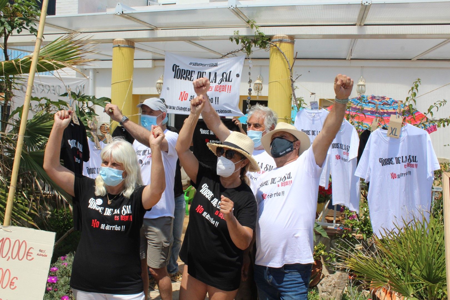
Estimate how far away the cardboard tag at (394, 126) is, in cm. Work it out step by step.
Endpoints: (397, 114), (393, 137)
Real span ~ 26.9 cm
Span in the image = sqrt((397 - 393)**2 + (137 - 114)**2) = 23 px
Focal length ~ 400 px
Depth = focal length * real span / span in the image = 400 * 26.9 / 23 = 467.8 cm
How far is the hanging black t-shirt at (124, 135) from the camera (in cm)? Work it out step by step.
Endpoints: (112, 132), (134, 139)
Real span ~ 24.5 cm
Span in the image = sqrt((134 - 112)**2 + (139 - 132)**2) = 23 px
Depth = focal length * real span / span in the image = 400 * 24.5 / 23 = 426.1 cm
